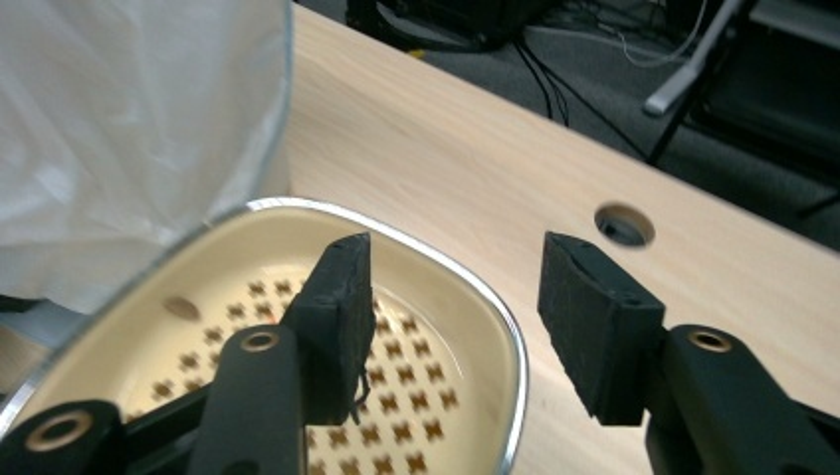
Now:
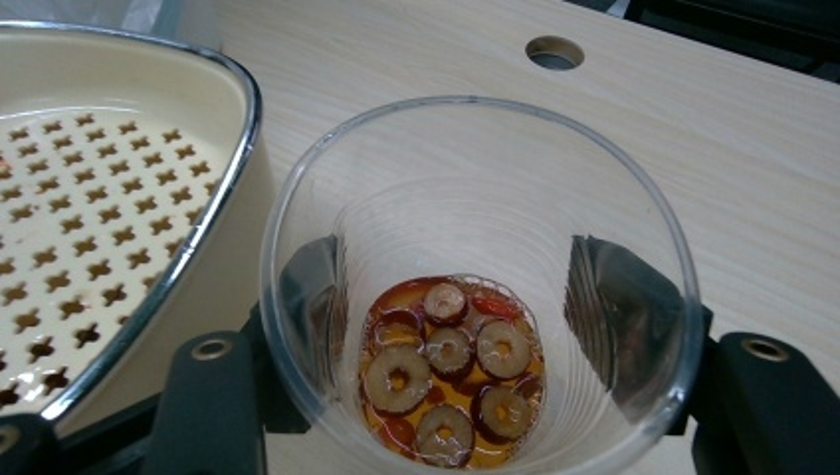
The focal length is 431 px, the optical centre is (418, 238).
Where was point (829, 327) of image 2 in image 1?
out of view
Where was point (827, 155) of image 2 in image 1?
out of view
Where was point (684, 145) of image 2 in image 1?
[763, 360]
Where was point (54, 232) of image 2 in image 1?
out of view
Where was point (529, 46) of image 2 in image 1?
[598, 213]
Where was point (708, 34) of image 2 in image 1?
[757, 152]
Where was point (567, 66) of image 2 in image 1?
[635, 239]
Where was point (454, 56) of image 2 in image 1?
[522, 219]
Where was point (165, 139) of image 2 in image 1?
hidden
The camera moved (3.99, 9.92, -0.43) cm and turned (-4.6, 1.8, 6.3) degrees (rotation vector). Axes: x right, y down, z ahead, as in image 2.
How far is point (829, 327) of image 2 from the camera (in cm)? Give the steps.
In image 1: out of view, so can't triangulate
Estimated depth ~ 22.9 cm
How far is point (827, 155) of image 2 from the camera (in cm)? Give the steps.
In image 1: out of view, so can't triangulate
Estimated depth ~ 30.0 cm
